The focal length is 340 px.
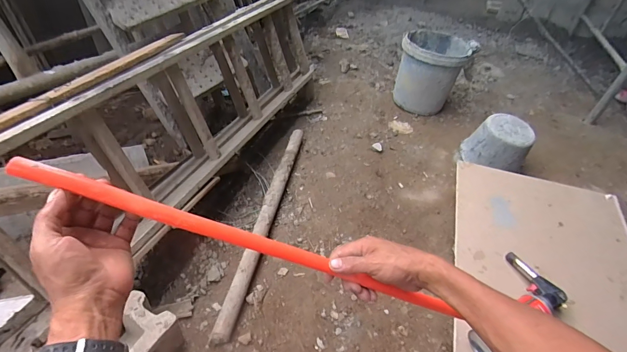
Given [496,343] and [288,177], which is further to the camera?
[288,177]

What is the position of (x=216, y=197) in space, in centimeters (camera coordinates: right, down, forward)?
(-34.4, 7.8, 120.5)

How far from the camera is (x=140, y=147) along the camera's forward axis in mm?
1102

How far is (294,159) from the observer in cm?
133.0

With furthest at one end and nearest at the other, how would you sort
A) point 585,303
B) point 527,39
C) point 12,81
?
1. point 527,39
2. point 12,81
3. point 585,303

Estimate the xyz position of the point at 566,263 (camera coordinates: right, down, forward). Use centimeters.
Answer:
(59.1, 20.5, 79.1)

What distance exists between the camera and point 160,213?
15.45 inches

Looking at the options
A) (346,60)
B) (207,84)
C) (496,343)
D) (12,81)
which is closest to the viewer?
(496,343)

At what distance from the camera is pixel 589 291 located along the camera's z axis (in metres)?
0.751

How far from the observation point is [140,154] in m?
1.103

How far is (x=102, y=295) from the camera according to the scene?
336 mm

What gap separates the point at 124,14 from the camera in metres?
1.070

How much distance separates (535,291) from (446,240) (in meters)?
0.370

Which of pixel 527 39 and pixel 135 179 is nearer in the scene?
pixel 135 179

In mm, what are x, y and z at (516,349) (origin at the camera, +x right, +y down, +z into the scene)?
(212, 181, 352)

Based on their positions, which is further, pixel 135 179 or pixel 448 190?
pixel 448 190

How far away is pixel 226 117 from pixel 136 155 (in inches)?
22.30

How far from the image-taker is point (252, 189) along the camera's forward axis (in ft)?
4.085

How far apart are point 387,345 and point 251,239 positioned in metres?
0.630

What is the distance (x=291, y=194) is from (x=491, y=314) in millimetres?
904

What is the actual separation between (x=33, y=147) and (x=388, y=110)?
153.6 centimetres

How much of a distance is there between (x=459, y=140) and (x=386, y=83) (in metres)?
0.546

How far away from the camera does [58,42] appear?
3.700 feet
